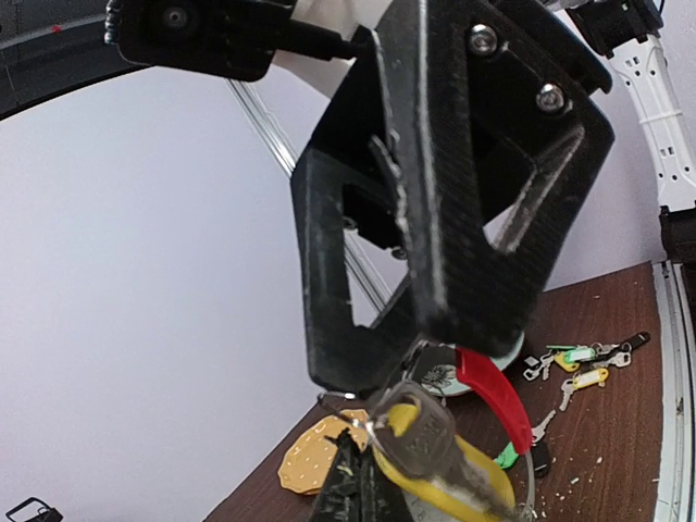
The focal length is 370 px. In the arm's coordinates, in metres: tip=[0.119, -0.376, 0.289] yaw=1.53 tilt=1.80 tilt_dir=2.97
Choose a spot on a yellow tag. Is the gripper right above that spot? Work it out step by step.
Yellow tag: at (470, 502)
Spot straight below the gripper: (362, 458)
Gap right in the image ≈ 0.022 m
Gap up in the image ≈ -0.017 m
Image right, in the arm's axes = (cos(yaw), sin(yaw)) = (cos(1.53), sin(1.53)) = (0.041, 0.999)
Image up, in the arm's axes = (-sin(yaw), cos(yaw)) = (-0.999, 0.041)
Move = gap right × image right + gap up × image up = 0.022 × (0.041, 0.999) + (-0.017) × (-0.999, 0.041) = (0.018, 0.021) m
Target = tip + move = (0.119, -0.376) + (0.018, 0.021) = (0.137, -0.355) m
Length of the move = √(0.018² + 0.021²) = 0.028 m
Lined up (within 0.02 m)? 0.028 ≥ 0.02, so no
